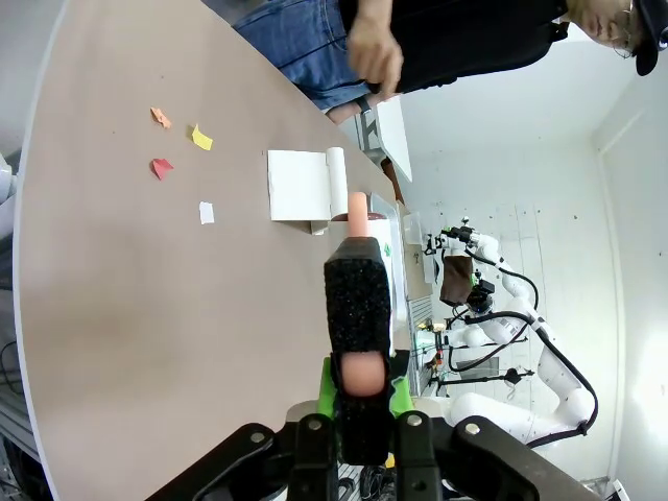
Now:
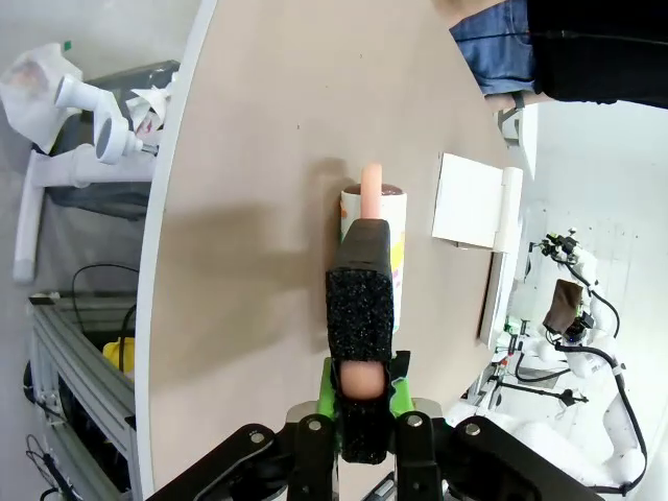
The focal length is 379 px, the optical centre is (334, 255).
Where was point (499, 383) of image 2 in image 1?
[441, 383]
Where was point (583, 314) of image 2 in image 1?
[480, 282]
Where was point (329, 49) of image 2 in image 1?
[134, 79]
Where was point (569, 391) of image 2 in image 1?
[512, 370]
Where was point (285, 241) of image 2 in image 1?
[114, 214]
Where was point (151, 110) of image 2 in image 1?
hidden
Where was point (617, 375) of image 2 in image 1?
[537, 329]
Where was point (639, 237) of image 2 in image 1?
[540, 211]
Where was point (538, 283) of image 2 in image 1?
hidden
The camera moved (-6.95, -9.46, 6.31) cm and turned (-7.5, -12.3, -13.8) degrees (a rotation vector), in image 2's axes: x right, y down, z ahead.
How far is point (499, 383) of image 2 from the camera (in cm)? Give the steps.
In image 1: (441, 383)
Lens distortion: too large to triangulate
Estimated depth ≈ 251.9 cm
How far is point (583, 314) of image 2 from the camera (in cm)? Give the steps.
In image 1: (480, 282)
Lens distortion: too large to triangulate
Estimated depth ≈ 94.5 cm
